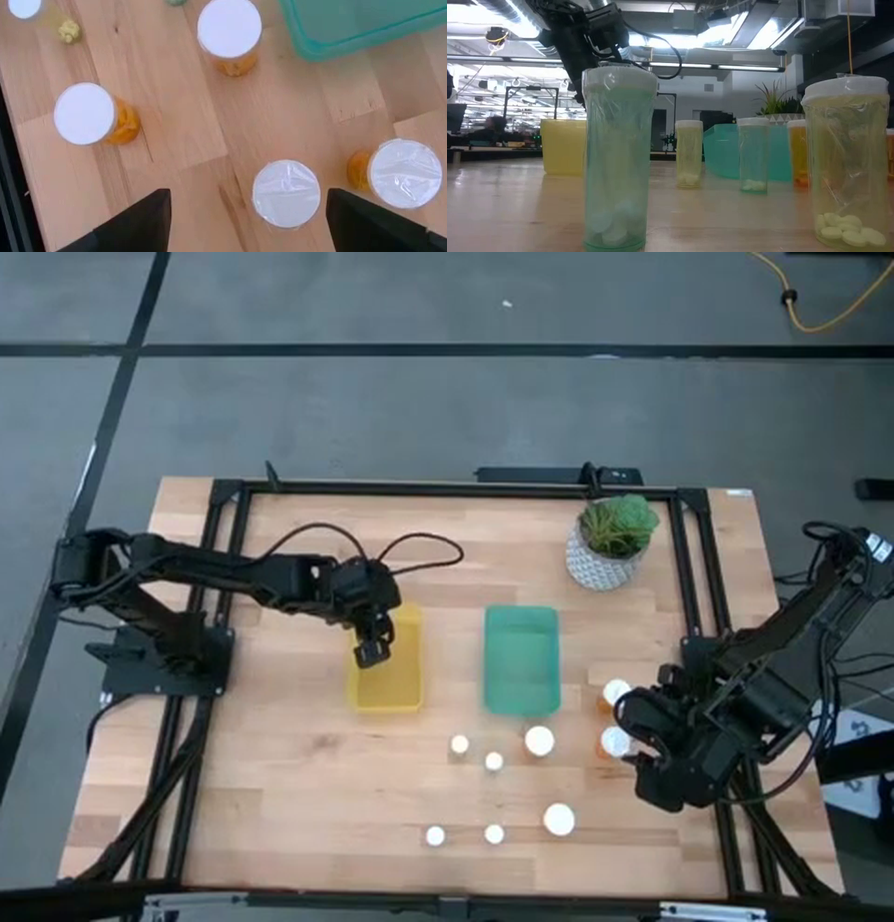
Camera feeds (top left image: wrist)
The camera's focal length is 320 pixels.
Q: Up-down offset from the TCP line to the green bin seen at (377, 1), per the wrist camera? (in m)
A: 0.076 m up relative to the gripper axis.
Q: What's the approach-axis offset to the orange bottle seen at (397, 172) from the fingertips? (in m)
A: Roughly 0.090 m ahead of the tips.
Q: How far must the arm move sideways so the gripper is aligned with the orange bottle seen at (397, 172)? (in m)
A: It's 0.098 m right.
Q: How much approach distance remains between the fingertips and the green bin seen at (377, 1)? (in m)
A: Estimated 0.209 m.
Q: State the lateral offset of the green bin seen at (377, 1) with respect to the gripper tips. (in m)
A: 0.120 m right, roughly.
